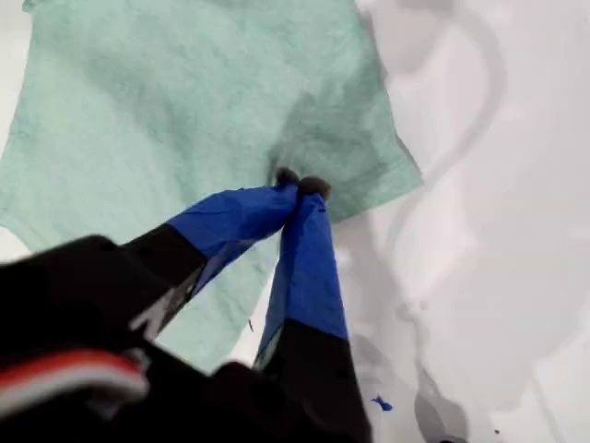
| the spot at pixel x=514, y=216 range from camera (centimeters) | 23.5 |
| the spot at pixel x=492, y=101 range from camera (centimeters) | 22.5 |
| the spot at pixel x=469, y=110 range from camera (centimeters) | 22.9 |
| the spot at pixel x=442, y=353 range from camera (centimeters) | 26.5 |
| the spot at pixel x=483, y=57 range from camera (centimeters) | 22.2 |
